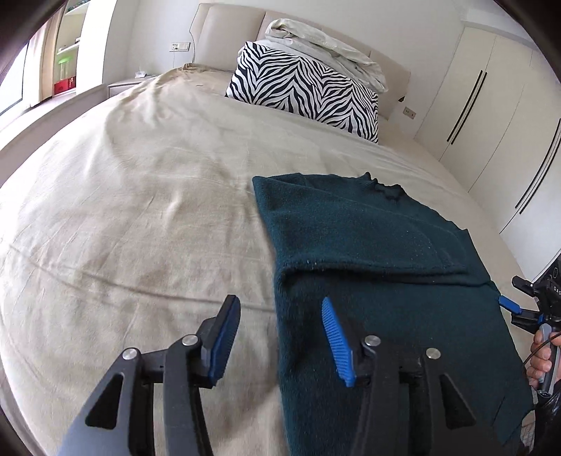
how far is it the surface at (243, 347) to the surface at (358, 84)
Use inches. Leave out the unit.
38.0
I'd like the distance from the camera to the surface at (379, 219). Use inches. Leave out the unit.
11.2
What's the camera's distance to the surface at (180, 276) in inches? Leave out the unit.
6.2
Tell me the distance from the viewpoint to the surface at (243, 347). Use inches. Leave out the unit.
5.5
Say which is more distant from the camera: the surface at (323, 224) or the surface at (358, 84).
surface at (358, 84)
